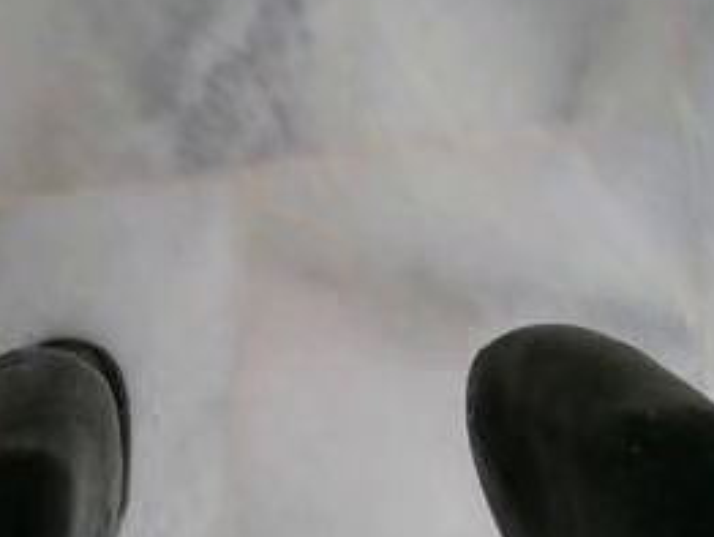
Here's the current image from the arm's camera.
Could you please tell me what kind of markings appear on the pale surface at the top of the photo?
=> Blurry grey streaks and patches
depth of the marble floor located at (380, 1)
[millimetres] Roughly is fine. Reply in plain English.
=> The range from the camera to the marble floor located at (380, 1) is 634 millimeters.
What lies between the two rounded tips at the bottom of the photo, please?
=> Part of the pale surface
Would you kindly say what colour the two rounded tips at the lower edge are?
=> The two rounded tips are black or very dark grey.
